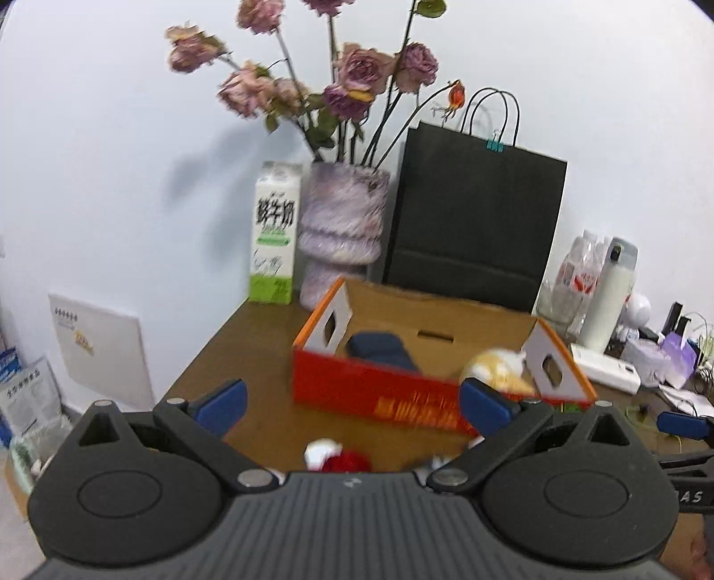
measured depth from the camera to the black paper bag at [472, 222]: 48.3 cm
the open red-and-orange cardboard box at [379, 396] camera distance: 31.0 cm
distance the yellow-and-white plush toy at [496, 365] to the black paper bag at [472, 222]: 23.8 cm
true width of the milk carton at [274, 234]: 7.2 cm
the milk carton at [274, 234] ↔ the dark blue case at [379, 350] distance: 25.5 cm
